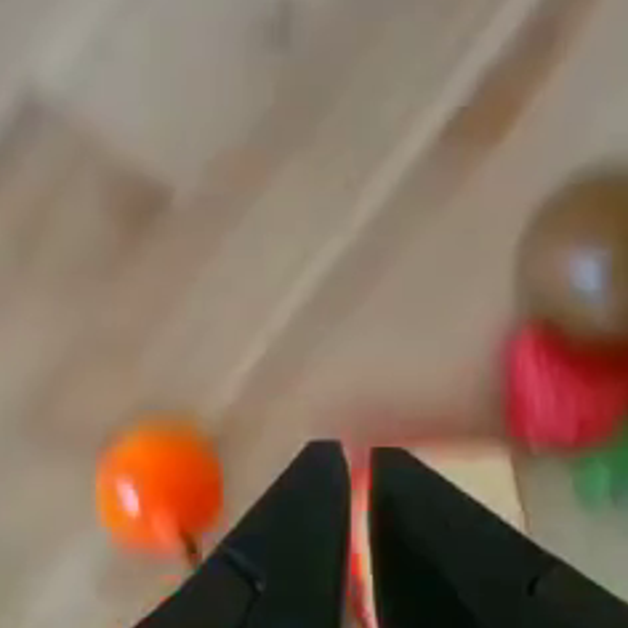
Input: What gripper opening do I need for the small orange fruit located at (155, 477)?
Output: ~3.1 cm
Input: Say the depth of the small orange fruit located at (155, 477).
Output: ~21.1 cm
